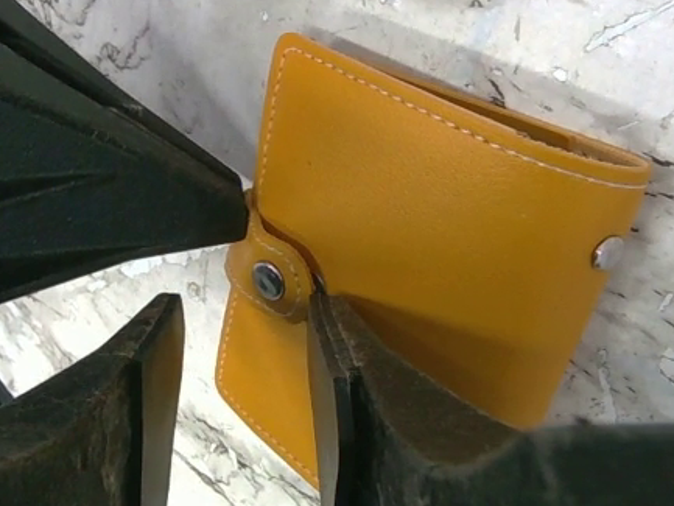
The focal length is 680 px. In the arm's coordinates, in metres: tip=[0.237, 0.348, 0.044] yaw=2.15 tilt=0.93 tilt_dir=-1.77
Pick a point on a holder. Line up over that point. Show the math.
Holder: at (456, 235)
Where the gripper would land: (277, 295)
Gap right in the picture: about 0.042 m
Gap up in the picture: about 0.023 m
Picture right, in the arm's axes = (cos(yaw), sin(yaw)) = (cos(2.15), sin(2.15)) = (-0.547, 0.837)
Picture up, in the arm's axes = (-sin(yaw), cos(yaw)) = (-0.837, -0.547)
Move = gap right * picture right + gap up * picture up = 0.042 * (-0.547, 0.837) + 0.023 * (-0.837, -0.547) = (-0.042, 0.023) m
Target = tip + move = (0.237, 0.348) + (-0.042, 0.023) = (0.195, 0.371) m
Distance to move = sqrt((-0.042)^2 + 0.023^2) = 0.048 m
Lined up before the move (within 0.02 m)? 0.048 >= 0.02, so no
